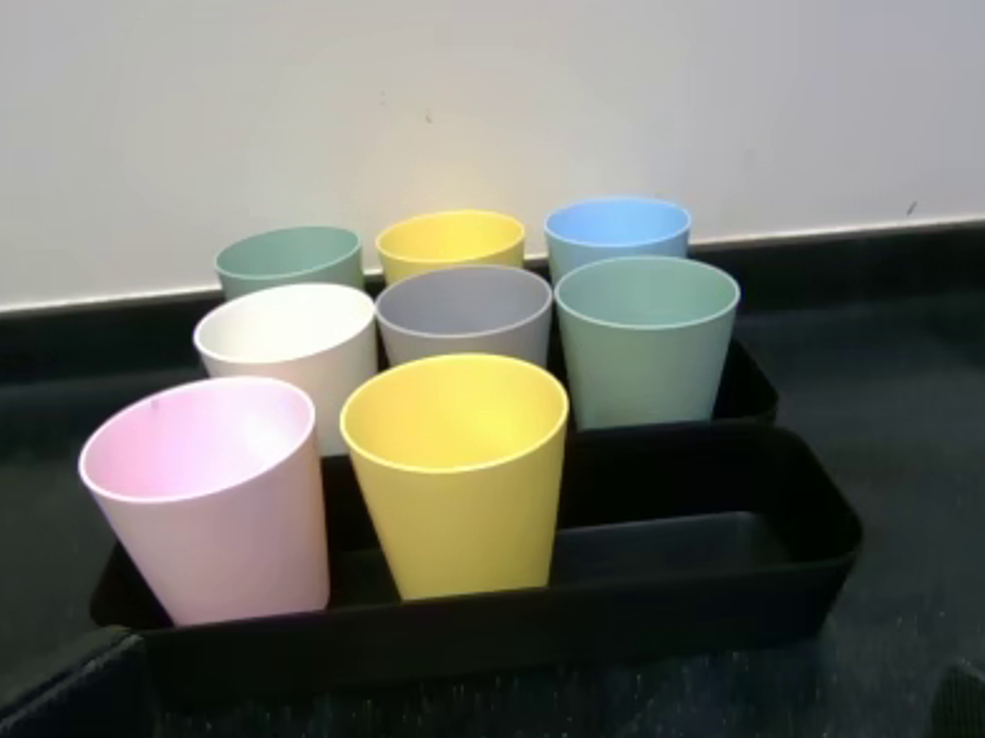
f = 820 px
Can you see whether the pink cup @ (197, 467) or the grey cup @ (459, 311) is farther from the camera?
grey cup

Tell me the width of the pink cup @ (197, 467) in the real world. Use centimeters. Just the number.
6.5

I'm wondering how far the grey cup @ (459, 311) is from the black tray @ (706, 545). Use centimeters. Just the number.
14.8

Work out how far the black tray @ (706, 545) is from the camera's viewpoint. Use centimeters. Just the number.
32.6

